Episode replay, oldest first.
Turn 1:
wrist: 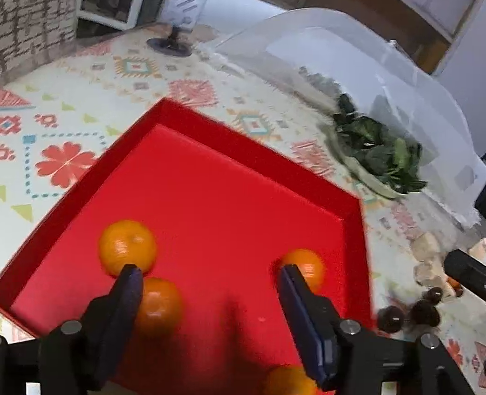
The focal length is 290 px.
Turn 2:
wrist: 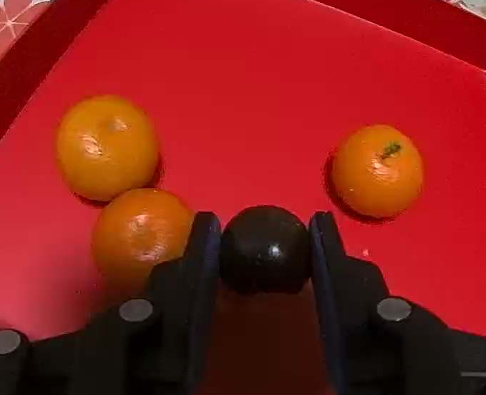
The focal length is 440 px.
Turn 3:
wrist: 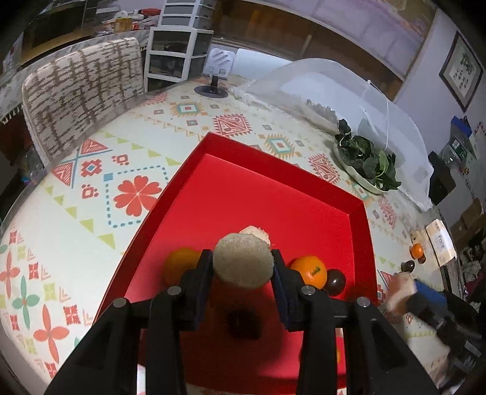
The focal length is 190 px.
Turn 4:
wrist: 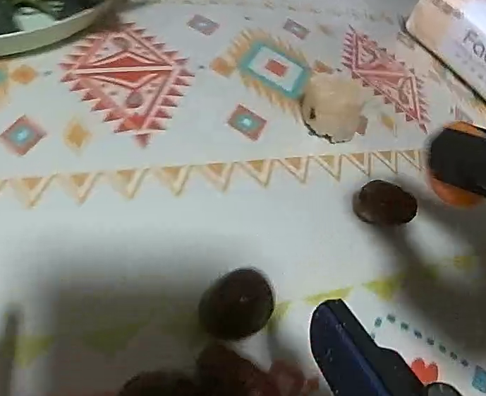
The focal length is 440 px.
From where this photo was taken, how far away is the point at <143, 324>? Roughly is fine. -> 15 cm
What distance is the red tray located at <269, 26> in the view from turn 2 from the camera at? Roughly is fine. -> 22 cm
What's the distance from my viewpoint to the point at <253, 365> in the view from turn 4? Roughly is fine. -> 14 cm
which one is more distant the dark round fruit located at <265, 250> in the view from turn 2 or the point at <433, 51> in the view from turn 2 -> the point at <433, 51> in the view from turn 2
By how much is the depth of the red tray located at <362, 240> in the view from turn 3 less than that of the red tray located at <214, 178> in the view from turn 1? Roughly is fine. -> 6 cm
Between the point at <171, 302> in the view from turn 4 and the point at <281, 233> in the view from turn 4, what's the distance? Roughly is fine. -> 6 cm
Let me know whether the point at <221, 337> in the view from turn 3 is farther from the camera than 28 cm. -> nope
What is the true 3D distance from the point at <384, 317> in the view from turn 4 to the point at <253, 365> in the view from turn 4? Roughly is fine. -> 8 cm
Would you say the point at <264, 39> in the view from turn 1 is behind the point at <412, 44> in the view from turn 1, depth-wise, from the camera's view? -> nope
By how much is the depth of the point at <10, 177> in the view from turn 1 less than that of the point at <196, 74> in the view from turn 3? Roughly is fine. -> 96 cm
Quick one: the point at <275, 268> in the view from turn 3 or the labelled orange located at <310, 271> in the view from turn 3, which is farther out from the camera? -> the labelled orange located at <310, 271> in the view from turn 3
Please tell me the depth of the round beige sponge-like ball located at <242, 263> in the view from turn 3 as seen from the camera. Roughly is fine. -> 10 cm
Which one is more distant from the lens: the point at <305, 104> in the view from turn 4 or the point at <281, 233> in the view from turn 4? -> the point at <305, 104> in the view from turn 4
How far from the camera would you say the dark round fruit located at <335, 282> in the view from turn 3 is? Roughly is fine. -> 15 cm
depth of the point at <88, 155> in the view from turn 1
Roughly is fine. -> 22 cm
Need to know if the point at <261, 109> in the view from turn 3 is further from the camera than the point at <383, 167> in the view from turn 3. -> yep
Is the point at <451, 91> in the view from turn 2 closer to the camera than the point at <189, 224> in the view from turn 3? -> nope
